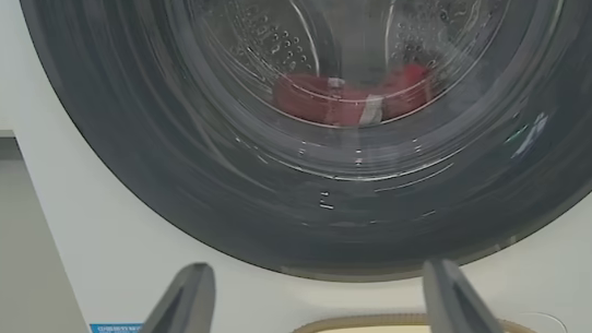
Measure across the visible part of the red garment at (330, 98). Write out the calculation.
Real size ≈ 14.4 cm
Edge pixels: (273, 104), (430, 90)
Size in the image = √((430 − 273)² + (104 − 90)²) = 158 px
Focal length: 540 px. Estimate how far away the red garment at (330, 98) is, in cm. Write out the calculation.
Depth = focal length × real size / size in the image = 540 × 14.4 / 158 = 49.2 cm
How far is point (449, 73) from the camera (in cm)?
47.8
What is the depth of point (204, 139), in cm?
42.5
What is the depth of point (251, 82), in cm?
48.5
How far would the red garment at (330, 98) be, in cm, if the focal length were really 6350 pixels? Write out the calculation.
Depth = focal length × real size / size in the image = 6350 × 14.4 / 158 = 578.7 cm
